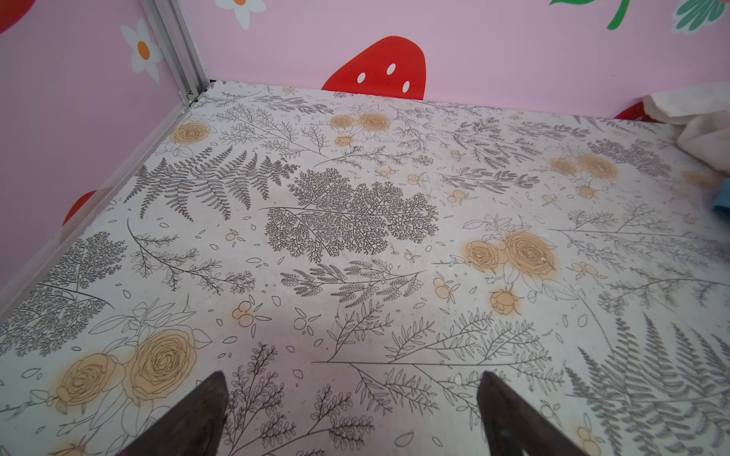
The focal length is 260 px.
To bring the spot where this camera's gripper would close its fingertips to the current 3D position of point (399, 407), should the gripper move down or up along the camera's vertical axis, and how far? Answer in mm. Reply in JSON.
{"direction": "down", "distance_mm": 42}

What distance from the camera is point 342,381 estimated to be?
0.511ft

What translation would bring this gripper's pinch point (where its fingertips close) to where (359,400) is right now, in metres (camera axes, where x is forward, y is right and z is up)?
(0.056, 0.002, -0.039)

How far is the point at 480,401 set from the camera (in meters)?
0.093

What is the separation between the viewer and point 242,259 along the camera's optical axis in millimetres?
203

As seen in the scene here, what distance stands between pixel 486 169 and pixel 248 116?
291 millimetres

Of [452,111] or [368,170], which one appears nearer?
[368,170]

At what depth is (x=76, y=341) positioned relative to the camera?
16.5cm

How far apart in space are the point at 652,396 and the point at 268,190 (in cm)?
31.0

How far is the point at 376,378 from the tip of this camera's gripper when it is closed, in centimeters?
7.1

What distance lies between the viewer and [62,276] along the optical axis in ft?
0.626

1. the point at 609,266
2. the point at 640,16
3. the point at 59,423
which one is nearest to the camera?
the point at 59,423

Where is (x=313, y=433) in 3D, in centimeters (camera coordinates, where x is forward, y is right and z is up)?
(14.1, -2.4, -10.2)

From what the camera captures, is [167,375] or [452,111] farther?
[452,111]

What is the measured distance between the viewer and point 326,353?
0.540 feet

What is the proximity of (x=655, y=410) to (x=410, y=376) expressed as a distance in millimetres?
146

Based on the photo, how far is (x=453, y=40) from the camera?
329 mm

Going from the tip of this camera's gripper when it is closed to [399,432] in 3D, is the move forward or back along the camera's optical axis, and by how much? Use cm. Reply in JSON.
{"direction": "forward", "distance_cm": 4.8}

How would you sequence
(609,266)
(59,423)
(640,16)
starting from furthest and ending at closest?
(640,16) > (609,266) > (59,423)

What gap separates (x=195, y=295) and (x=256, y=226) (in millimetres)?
67

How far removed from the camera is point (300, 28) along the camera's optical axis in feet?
1.126

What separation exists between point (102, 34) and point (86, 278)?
0.882 ft

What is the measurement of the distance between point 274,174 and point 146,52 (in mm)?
261

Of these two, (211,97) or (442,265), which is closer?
(442,265)

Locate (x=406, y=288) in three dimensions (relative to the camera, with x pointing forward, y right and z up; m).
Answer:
(0.192, 0.037, -0.037)

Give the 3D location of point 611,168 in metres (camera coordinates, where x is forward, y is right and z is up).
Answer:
(0.281, 0.282, 0.071)

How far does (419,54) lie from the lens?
1.139 ft
